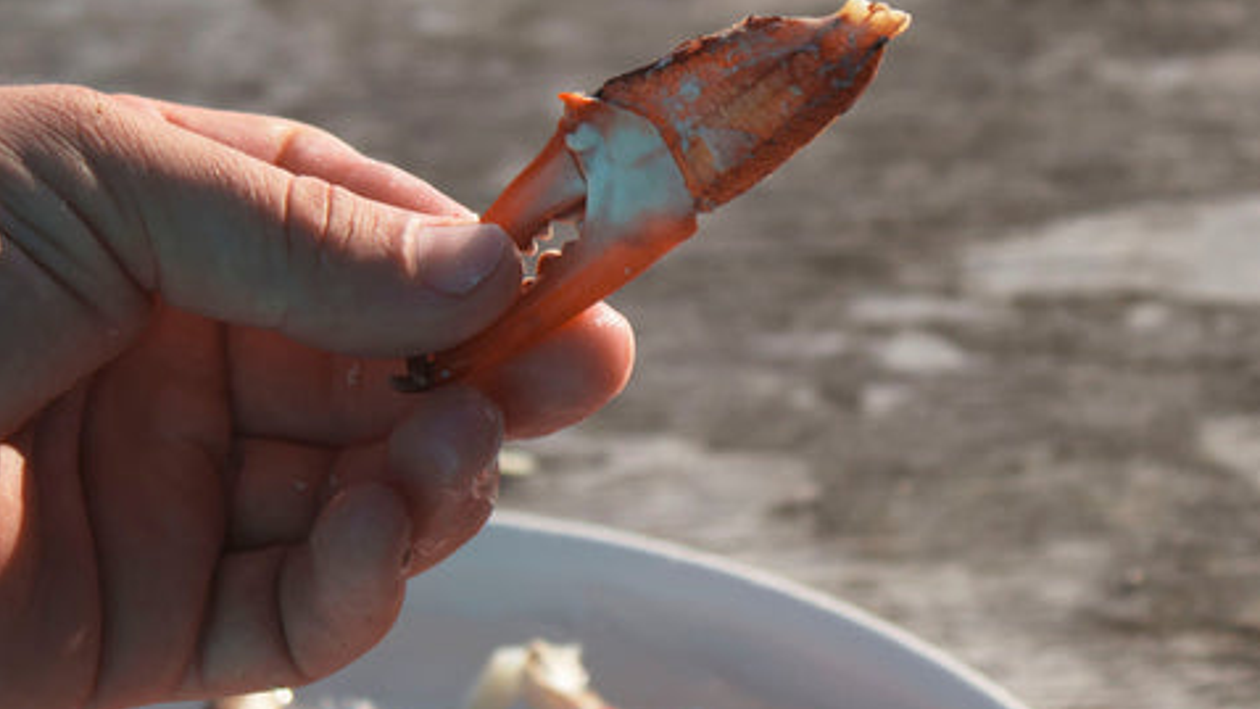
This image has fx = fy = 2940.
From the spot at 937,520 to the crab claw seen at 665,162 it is 8.5 inches.
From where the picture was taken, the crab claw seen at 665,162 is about 17.3 inches away.
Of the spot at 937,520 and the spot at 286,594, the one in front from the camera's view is the spot at 286,594.
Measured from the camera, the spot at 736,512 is 25.4 inches away.
